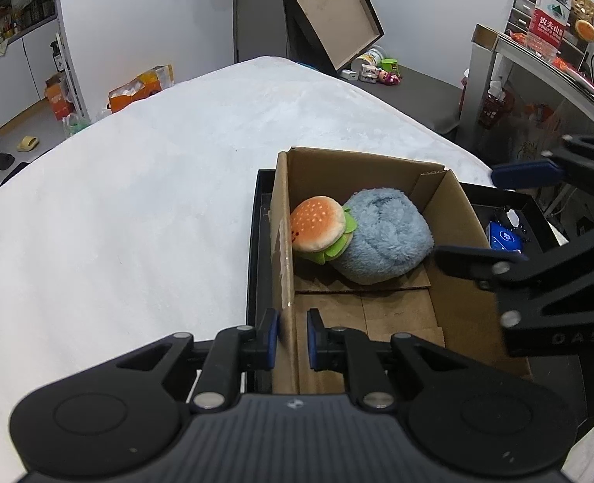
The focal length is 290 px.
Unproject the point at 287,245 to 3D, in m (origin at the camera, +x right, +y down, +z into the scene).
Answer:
(-0.005, 0.002, 0.158)

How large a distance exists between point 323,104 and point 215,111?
0.621ft

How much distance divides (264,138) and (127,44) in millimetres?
1204

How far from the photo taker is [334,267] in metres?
0.241

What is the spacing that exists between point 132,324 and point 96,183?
23.8 centimetres

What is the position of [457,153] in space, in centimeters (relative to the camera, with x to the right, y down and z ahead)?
(26.2, -14.4, 40.7)

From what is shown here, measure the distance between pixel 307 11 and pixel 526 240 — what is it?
0.673 metres

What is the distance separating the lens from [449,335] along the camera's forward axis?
0.712 ft

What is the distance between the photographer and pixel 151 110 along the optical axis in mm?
462

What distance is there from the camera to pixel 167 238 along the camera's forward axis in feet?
0.939

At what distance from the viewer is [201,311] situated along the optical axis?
0.241 metres

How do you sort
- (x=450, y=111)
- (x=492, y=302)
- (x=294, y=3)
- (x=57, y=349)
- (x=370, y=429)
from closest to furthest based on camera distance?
(x=370, y=429) → (x=492, y=302) → (x=57, y=349) → (x=294, y=3) → (x=450, y=111)

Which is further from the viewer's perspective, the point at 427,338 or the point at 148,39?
the point at 148,39

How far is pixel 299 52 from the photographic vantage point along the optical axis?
24.60 inches

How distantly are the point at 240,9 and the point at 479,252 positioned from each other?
170.6 cm

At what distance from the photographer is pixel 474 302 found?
7.48 inches

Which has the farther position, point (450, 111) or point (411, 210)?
point (450, 111)

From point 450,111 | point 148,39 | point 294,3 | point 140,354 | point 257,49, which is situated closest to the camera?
point 140,354

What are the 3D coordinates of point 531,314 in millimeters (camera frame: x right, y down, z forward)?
(70, 21, 64)

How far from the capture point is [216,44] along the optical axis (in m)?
1.292

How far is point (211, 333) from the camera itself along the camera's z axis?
0.753 feet

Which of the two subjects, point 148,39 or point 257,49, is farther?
point 257,49

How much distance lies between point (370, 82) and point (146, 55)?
1.116 metres
